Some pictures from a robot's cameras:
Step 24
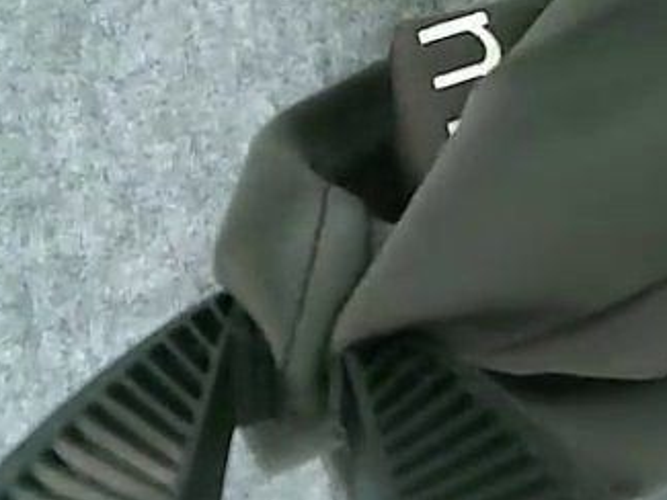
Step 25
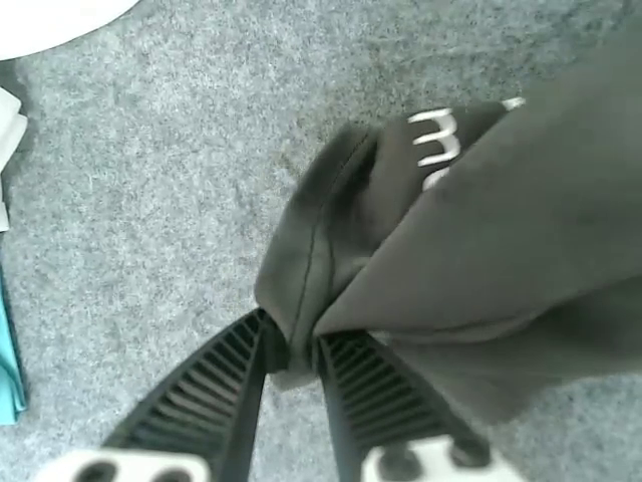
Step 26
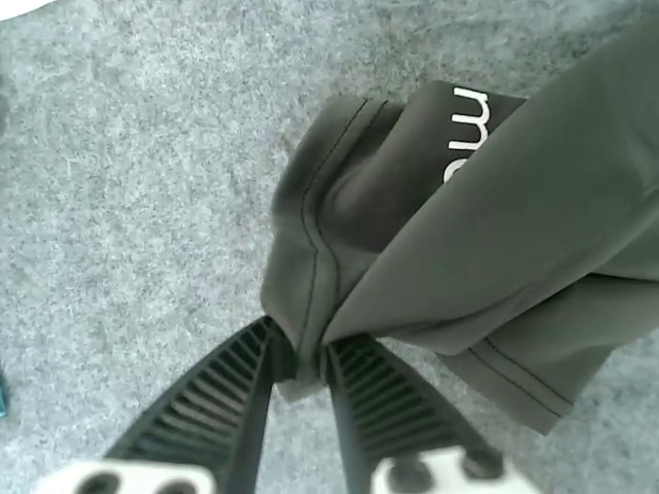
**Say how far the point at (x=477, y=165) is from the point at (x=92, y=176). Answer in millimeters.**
Approximately 153 millimetres

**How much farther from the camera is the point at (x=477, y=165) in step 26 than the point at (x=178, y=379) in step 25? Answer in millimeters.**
37 millimetres

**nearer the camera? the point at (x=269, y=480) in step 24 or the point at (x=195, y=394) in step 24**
The point at (x=195, y=394) in step 24

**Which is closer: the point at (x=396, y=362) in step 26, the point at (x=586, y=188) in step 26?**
The point at (x=396, y=362) in step 26

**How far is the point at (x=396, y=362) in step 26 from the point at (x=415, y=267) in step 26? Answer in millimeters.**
Approximately 34 millimetres

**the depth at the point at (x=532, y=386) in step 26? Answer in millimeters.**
Approximately 161 millimetres

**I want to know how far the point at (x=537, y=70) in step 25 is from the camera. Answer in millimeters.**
Approximately 197 millimetres

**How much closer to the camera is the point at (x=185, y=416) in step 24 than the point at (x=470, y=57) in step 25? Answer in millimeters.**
94 millimetres

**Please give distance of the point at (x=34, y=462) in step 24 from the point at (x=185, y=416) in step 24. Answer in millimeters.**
Approximately 16 millimetres

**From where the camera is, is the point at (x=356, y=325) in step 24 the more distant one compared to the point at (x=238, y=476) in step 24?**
No

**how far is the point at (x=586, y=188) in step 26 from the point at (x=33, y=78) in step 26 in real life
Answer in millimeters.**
Approximately 209 millimetres

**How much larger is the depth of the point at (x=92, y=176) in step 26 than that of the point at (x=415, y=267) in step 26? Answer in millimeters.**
Approximately 59 millimetres

